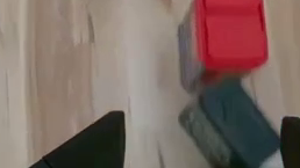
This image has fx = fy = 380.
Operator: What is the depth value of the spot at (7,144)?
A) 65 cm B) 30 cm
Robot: B
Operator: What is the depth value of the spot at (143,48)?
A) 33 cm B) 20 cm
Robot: A
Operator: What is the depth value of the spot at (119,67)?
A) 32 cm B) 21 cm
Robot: A
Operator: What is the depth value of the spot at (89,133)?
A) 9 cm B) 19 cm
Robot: A
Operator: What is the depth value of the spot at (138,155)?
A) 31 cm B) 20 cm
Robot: A
